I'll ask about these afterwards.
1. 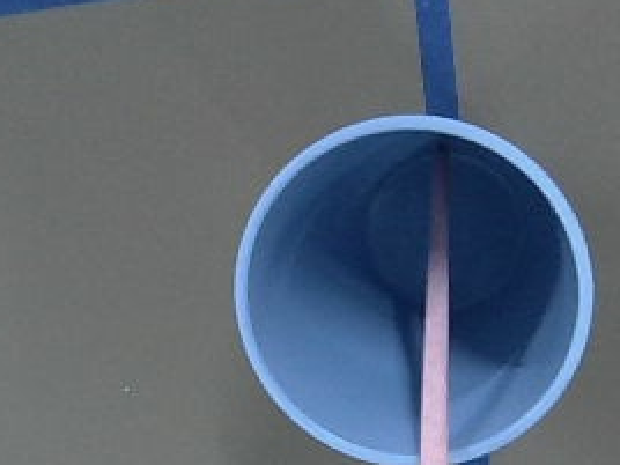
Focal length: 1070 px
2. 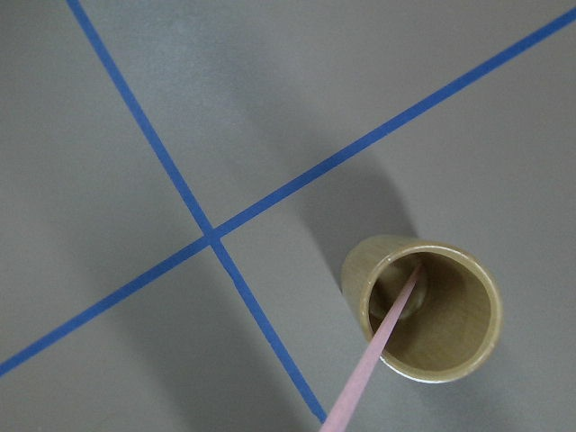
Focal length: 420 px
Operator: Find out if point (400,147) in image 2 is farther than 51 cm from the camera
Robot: nope
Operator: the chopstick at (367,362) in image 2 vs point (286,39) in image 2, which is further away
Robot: point (286,39) in image 2
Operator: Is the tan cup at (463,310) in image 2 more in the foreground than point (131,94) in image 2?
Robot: yep
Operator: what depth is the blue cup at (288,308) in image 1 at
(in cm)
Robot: 27
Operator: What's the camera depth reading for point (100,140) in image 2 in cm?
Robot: 38
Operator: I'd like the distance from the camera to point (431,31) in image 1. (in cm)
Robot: 33
